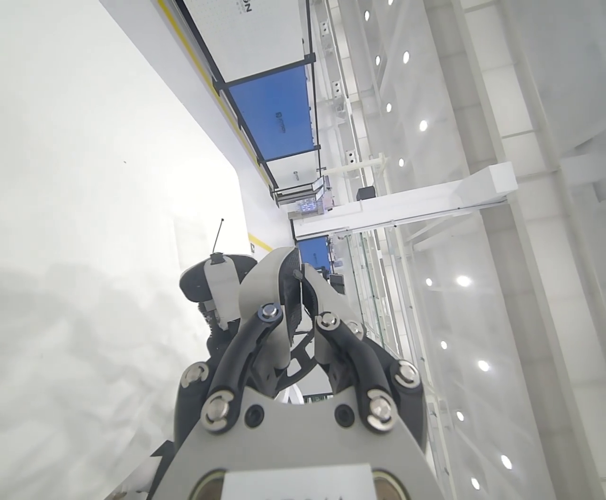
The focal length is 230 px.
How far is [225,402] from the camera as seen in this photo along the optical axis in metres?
0.061

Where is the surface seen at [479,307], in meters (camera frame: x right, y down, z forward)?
(2.883, 0.686, 3.406)

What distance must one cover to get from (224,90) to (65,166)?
102.02 inches

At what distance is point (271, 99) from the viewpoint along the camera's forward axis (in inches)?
89.72

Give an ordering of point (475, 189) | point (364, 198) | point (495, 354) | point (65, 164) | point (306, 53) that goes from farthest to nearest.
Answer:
point (364, 198) > point (495, 354) > point (475, 189) > point (306, 53) > point (65, 164)

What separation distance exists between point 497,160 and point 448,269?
1.920m

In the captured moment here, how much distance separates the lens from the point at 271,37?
178.2 cm

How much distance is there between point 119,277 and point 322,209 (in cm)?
433.2

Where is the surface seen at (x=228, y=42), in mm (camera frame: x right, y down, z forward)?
(-615, -1891, 1779)

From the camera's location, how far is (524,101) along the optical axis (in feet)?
7.813

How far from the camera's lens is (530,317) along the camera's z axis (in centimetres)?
270.9

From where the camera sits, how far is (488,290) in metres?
3.221

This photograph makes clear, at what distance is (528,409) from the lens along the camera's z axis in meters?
2.774

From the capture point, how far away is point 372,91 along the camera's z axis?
185.44 inches

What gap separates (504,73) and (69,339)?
13.795ft

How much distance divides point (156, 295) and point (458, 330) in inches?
190.57

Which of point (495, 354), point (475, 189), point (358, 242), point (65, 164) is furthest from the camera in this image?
point (358, 242)

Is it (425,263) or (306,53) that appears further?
(425,263)

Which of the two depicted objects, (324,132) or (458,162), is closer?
(458,162)

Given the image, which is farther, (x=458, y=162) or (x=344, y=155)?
(x=344, y=155)

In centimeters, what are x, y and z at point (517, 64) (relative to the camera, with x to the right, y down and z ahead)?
(253.5, -236.2, 235.7)

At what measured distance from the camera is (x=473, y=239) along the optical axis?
3.402m

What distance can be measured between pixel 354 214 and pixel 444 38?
9.446 feet
